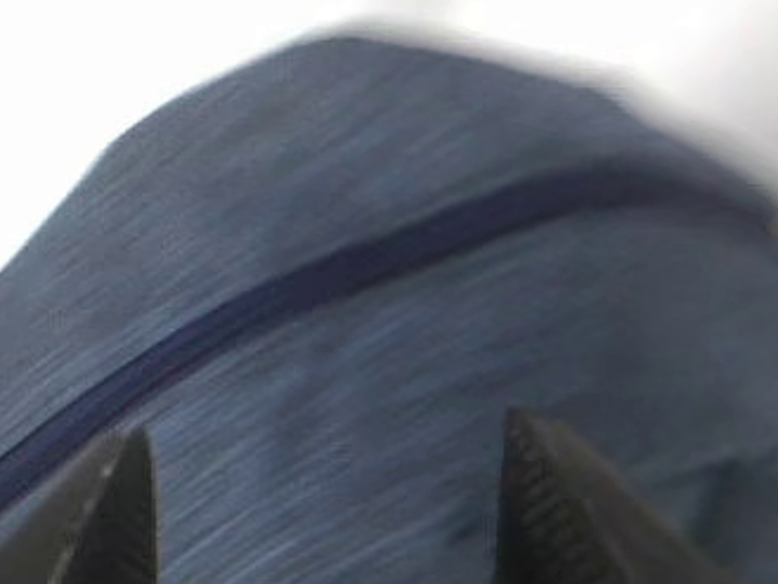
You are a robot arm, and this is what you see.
<question>Is the zipper at (284, 313) beyond where the jaws end up after a 4 cm advance along their pointing direction?
1: No
2: Yes</question>
<answer>2</answer>
<question>How far do the fingertips need to slide left or right to match up with the zipper at (284, 313)? Use cm.</question>
<answer>Left by 0.5 cm</answer>
